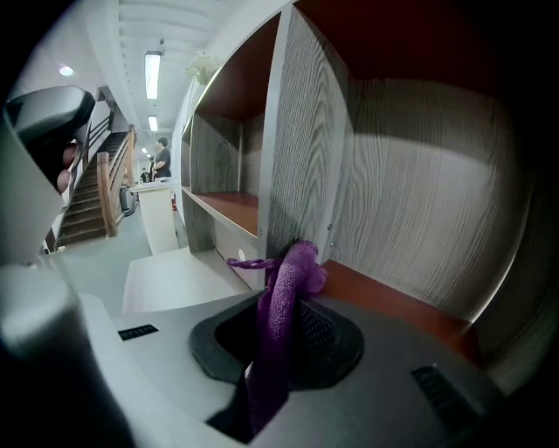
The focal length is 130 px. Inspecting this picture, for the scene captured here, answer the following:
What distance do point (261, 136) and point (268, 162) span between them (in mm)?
261

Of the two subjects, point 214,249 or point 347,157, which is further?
point 214,249

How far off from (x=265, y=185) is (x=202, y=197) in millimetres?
230

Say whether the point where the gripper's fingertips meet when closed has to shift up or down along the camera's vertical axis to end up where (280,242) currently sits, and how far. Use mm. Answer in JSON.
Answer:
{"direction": "up", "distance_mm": 39}

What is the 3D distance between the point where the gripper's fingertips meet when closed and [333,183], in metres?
0.118

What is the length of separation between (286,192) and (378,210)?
0.430 feet

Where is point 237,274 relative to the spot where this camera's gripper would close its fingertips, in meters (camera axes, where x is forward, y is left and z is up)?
(0.404, 0.170, -0.154)

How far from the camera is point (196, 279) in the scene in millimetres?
453

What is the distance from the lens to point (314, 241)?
0.141 metres

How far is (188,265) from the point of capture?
51.8cm

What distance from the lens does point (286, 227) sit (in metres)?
0.097

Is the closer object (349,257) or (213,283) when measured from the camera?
(349,257)

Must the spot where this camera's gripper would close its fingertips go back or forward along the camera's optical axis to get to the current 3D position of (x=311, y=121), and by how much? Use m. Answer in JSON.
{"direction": "back", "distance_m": 0.026}

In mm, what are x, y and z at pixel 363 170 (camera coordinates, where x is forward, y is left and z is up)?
(143, -105, 68)

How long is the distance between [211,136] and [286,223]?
32.8 cm

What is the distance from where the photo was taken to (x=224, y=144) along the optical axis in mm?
300

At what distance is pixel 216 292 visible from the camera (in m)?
0.414

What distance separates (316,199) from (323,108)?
0.257 ft

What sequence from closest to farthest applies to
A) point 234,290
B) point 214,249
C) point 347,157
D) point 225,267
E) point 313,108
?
1. point 313,108
2. point 347,157
3. point 234,290
4. point 225,267
5. point 214,249

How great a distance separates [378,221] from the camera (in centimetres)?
14.5

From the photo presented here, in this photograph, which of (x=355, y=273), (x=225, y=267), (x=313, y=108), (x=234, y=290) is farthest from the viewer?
(x=225, y=267)

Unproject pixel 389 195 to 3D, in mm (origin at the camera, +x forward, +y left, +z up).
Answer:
(129, -130, 34)

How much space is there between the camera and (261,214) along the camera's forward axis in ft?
0.280

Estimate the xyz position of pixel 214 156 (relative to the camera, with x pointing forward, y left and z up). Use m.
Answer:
(0.294, 0.167, 0.173)

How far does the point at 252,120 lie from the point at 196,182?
21.1 cm

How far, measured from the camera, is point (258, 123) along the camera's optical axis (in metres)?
0.268
